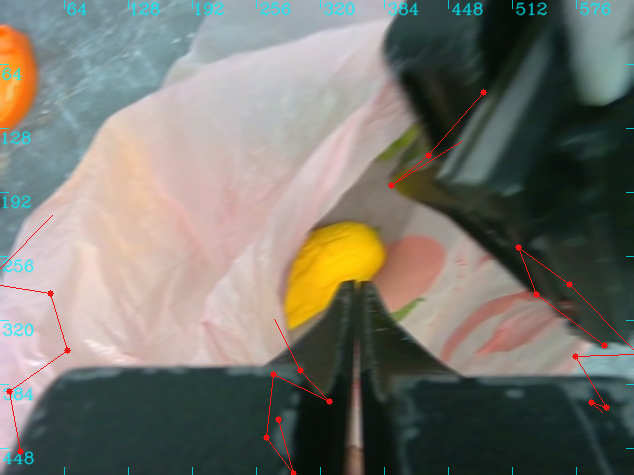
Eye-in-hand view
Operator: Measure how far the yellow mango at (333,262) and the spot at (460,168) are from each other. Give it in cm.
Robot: 22.1 centimetres.
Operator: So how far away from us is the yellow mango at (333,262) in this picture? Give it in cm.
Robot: 27.3 centimetres.
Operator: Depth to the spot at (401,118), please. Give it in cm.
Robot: 13.8 centimetres.
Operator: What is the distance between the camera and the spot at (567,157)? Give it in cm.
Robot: 5.1 centimetres.
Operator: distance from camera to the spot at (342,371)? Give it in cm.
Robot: 7.7 centimetres.
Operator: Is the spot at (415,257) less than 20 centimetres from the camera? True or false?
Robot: False.
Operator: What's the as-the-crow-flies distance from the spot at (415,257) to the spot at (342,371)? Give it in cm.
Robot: 22.8 centimetres.
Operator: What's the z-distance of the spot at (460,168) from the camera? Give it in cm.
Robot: 5.4 centimetres.
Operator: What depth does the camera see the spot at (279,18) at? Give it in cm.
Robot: 30.4 centimetres.
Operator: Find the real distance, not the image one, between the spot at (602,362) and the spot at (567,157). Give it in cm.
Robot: 30.4 centimetres.
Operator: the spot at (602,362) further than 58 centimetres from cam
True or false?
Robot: False.
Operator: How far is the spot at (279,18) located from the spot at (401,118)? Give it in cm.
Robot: 20.9 centimetres.
